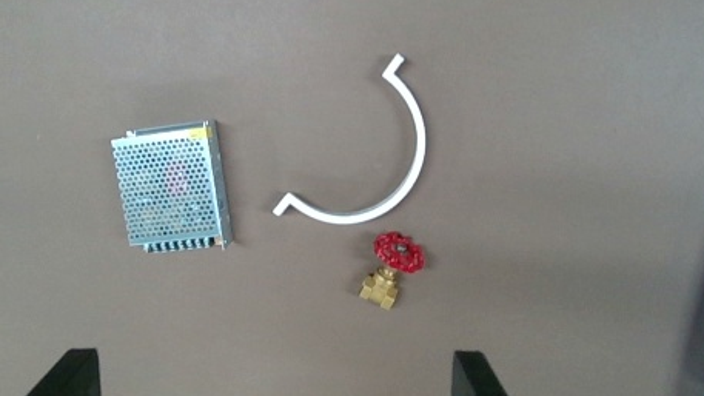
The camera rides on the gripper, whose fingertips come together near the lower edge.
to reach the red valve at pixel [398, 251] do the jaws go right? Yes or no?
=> Yes
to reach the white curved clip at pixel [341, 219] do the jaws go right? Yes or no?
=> Yes
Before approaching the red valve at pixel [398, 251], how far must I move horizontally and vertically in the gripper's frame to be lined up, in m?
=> 0.092 metres right, 0.064 metres down
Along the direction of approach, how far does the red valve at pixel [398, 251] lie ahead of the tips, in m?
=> 0.407 metres
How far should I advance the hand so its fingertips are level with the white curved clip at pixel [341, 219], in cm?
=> 42.5 centimetres
